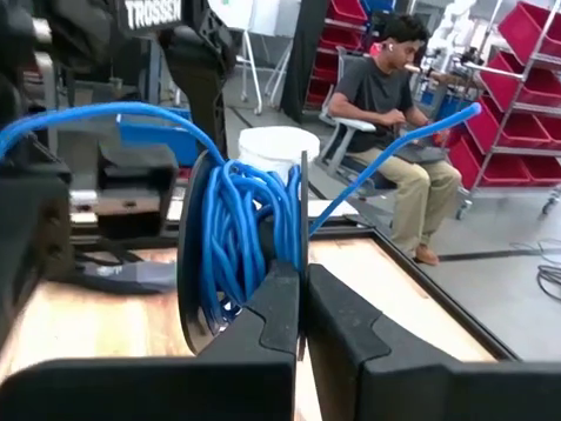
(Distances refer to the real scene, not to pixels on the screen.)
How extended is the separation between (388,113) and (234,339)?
2229 mm

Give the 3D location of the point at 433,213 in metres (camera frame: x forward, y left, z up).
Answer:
(2.227, -0.880, -0.016)

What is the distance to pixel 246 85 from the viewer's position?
5.020 metres

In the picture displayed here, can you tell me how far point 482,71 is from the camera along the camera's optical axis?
117.33 inches

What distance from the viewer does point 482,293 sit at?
7.343 feet

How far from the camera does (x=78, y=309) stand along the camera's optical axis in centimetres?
52.5

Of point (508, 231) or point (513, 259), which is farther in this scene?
point (508, 231)

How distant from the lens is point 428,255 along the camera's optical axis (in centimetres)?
234.1

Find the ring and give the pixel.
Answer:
(285, 228)

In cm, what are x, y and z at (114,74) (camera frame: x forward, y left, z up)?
(301.7, 134.5, 110.2)

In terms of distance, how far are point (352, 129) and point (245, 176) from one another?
2.093 meters

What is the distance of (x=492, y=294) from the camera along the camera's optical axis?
7.368 ft

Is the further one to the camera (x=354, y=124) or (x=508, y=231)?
(x=508, y=231)

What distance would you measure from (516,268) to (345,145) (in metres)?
1.478

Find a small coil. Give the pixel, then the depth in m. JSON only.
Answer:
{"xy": [240, 234], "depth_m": 0.111}

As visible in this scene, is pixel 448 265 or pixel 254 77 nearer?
pixel 448 265

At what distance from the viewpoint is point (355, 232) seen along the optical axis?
0.866 m

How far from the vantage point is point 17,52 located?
0.484 feet

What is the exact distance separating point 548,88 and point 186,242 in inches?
141.12

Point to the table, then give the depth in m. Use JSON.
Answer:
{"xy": [134, 322], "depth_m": 0.527}
